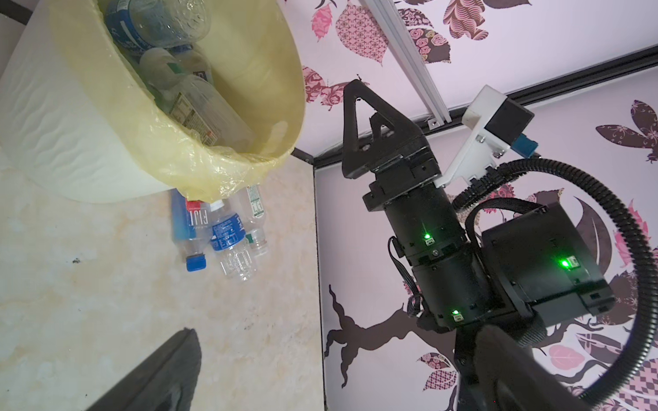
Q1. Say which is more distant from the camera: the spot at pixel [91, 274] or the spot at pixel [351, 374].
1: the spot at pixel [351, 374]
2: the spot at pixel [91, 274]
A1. 1

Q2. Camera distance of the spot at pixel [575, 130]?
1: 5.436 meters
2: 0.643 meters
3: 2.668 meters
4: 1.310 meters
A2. 2

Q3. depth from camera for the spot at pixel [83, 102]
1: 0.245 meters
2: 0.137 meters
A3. 1

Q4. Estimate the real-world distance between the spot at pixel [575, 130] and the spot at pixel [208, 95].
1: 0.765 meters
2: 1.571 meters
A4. 1

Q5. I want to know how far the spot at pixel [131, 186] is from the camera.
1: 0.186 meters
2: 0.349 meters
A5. 2

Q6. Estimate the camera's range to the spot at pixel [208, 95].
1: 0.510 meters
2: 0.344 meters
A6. 2

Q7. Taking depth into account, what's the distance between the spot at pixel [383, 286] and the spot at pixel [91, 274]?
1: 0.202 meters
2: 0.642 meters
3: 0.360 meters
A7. 2

